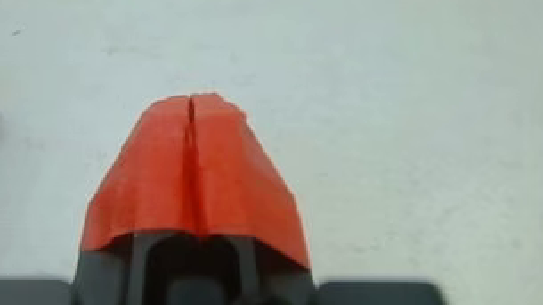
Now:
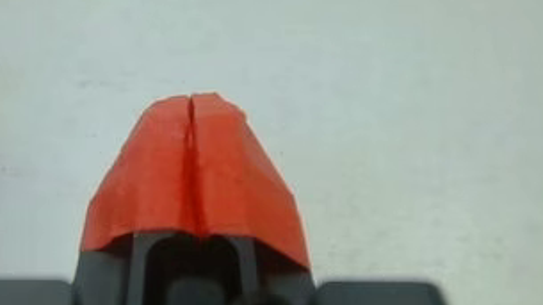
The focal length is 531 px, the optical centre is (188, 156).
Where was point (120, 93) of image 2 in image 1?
[147, 61]
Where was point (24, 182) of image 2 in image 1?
[47, 155]
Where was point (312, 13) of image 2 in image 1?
out of view
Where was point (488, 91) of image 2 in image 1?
out of view
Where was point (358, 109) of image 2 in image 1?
[407, 76]
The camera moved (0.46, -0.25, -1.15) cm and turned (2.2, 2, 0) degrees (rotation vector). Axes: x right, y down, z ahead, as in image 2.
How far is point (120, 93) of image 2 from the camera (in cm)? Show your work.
In image 1: (147, 61)
Lens distortion: small
Without the rotation = (147, 61) rotated by (-2.2, -2, 0) degrees = (129, 82)
Parallax in y = 82 - 93 = -11 px
Pixels from centre = 82 - 156 = -74 px
Depth = (focal length × move down - pixels from centre × move ahead) / parallax = (531 × (-0.25) - (-74) × (-1.15)) / (-11) = (-132.75 - 85.1) / (-11) = -217.85 / (-11) = 19.8 cm
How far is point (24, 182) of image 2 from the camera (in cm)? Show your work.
In image 1: (47, 155)
Lens distortion: small
Without the rotation = (47, 155) rotated by (-2.2, -2, 0) degrees = (27, 175)
Parallax in y = 175 - 182 = -7 px, too small to triangulate
Estimated depth ≈ 17.4 cm
